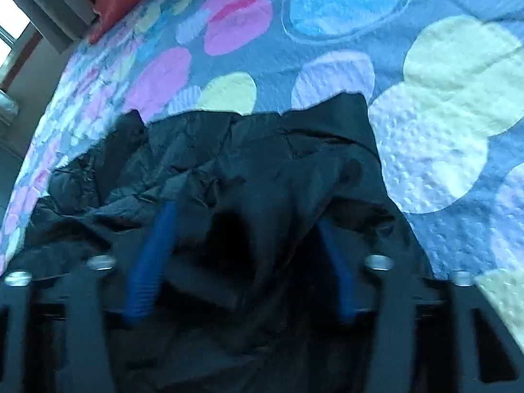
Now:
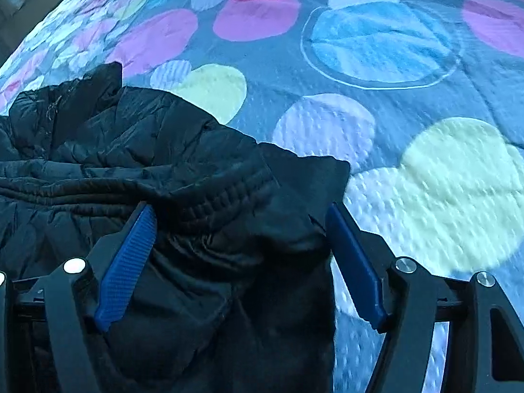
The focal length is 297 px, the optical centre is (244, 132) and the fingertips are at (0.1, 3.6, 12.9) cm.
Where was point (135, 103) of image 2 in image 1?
[164, 130]
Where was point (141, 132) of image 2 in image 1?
[178, 150]
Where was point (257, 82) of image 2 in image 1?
[261, 74]
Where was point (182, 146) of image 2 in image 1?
[218, 144]
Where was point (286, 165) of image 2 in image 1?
[311, 114]
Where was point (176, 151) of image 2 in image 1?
[215, 150]
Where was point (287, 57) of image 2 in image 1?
[277, 44]
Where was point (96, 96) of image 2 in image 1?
[126, 142]
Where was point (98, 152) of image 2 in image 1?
[146, 183]
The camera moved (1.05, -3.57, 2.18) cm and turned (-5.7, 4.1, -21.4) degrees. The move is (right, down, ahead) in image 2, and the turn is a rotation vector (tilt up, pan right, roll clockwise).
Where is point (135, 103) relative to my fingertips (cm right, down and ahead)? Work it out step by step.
Match in image 1: (164, 130)
Lens distortion: small
Without the rotation = (164, 130) rotated by (5.7, -4.1, 21.4) degrees = (152, 67)
Shift in y = 67 - 103 = -36 px
Pixels from centre = 67 - 132 = -65 px
Depth = (focal length × move down - pixels from centre × move ahead) / shift = (297 × (-3.57) - (-65) × 2.18) / (-36) = (-1060.29 - (-141.7)) / (-36) = -918.59 / (-36) = 25.5 cm
Right of the camera ≈ -9.9 cm
Down from the camera ≈ -2.7 cm
Offset = (right, down, depth) - fingertips = (-9.9, -2.7, 25.5) - (0.1, 3.6, 12.9) = (-10.0, -6.3, 12.6) cm
Between the fingers? no
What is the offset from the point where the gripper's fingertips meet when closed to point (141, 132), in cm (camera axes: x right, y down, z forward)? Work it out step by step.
Match in image 1: (178, 150)
Lens distortion: small
Without the rotation = (178, 150) rotated by (5.7, -4.1, 21.4) degrees = (159, 91)
Shift in y = 91 - 132 = -41 px
Pixels from centre = 91 - 132 = -41 px
Depth = (focal length × move down - pixels from centre × move ahead) / shift = (297 × (-3.57) - (-41) × 2.18) / (-41) = (-1060.29 - (-89.38)) / (-41) = -970.91 / (-41) = 23.7 cm
Right of the camera ≈ -8.6 cm
Down from the camera ≈ -0.1 cm
Offset = (right, down, depth) - fingertips = (-8.6, -0.1, 23.7) - (0.1, 3.6, 12.9) = (-8.7, -3.7, 10.8) cm
Between the fingers? no
